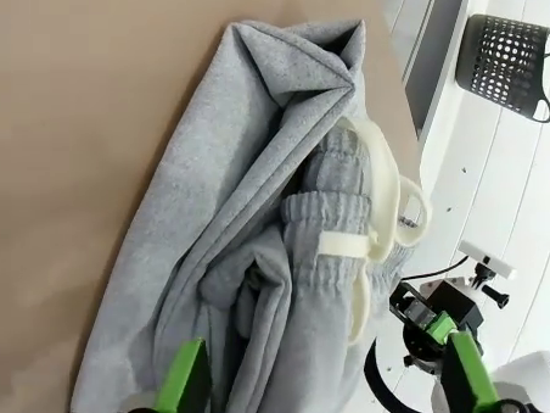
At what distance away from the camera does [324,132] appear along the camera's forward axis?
0.572ft

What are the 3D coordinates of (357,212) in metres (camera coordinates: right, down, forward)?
(0.033, 0.003, 0.176)

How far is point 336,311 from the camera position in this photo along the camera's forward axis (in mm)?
171

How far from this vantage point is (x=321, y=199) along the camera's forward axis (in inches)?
6.86

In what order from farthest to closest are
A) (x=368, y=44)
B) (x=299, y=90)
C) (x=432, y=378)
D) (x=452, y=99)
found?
1. (x=432, y=378)
2. (x=452, y=99)
3. (x=368, y=44)
4. (x=299, y=90)

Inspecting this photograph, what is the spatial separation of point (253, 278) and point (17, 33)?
128 mm

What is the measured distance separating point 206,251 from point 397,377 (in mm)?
1746

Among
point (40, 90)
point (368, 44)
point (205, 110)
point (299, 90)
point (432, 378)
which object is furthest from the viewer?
point (432, 378)

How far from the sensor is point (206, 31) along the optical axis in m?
0.147

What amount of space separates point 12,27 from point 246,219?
11.7 centimetres

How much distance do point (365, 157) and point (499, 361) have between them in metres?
1.765

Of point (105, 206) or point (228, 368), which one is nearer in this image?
point (105, 206)

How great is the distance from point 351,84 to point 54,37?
11.4 cm

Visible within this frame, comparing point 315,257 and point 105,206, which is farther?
point 315,257

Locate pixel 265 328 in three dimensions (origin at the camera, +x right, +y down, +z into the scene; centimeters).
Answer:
(-0.4, 4.7, 16.5)

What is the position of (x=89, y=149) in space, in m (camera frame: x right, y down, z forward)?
(-0.055, -0.017, 0.121)

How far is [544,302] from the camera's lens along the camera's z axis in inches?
59.63

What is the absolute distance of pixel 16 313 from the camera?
114 mm

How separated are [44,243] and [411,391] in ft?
6.026

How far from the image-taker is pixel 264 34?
164mm

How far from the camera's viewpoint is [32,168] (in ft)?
0.343

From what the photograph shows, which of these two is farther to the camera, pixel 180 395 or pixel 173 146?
pixel 173 146

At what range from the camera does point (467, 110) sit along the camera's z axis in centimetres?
164.5
